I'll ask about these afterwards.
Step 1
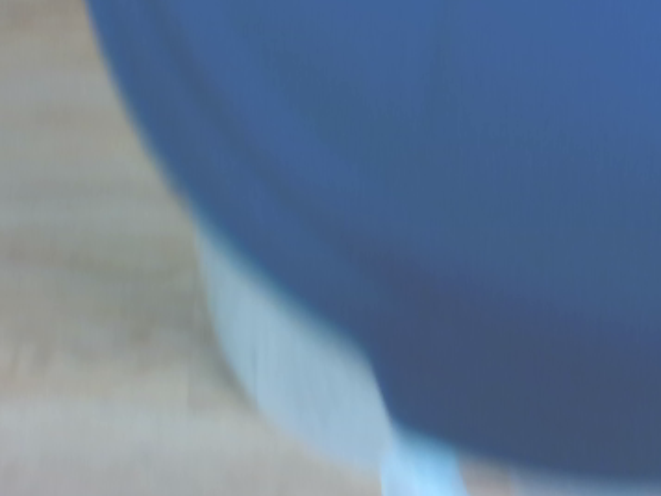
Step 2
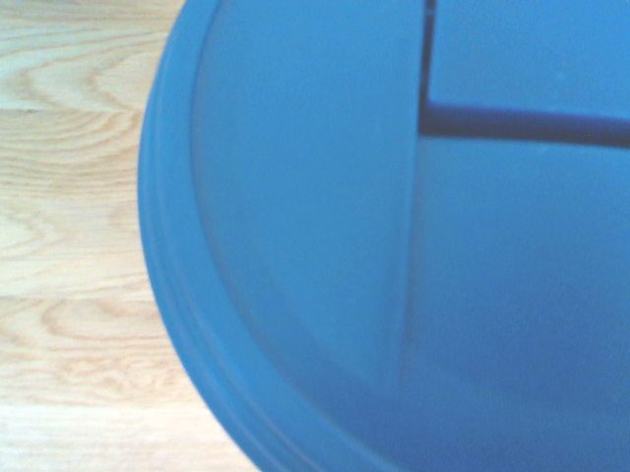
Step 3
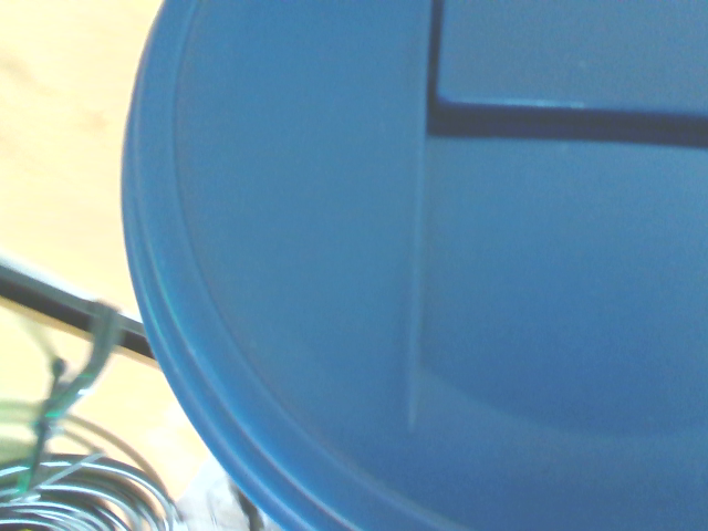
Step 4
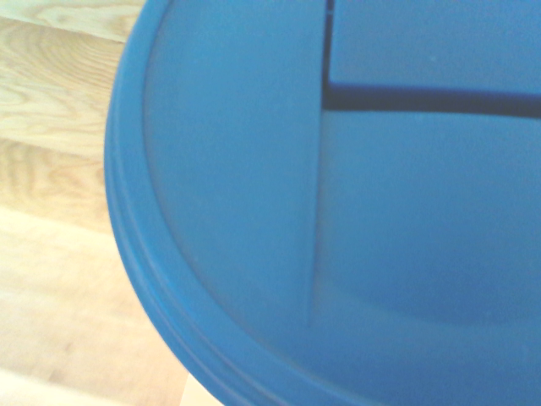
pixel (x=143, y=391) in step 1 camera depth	32 cm
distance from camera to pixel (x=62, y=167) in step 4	38 cm
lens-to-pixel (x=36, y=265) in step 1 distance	33 cm
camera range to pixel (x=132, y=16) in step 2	34 cm
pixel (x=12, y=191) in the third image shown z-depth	36 cm
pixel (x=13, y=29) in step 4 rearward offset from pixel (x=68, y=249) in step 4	6 cm
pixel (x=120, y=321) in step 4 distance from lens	34 cm
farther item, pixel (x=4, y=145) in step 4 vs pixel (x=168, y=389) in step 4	pixel (x=4, y=145) in step 4
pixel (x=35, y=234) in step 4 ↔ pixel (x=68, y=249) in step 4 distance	3 cm
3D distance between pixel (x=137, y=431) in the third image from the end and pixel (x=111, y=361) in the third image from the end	3 cm
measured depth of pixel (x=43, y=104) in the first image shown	34 cm
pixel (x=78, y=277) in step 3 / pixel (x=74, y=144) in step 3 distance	8 cm
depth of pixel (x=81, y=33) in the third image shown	33 cm
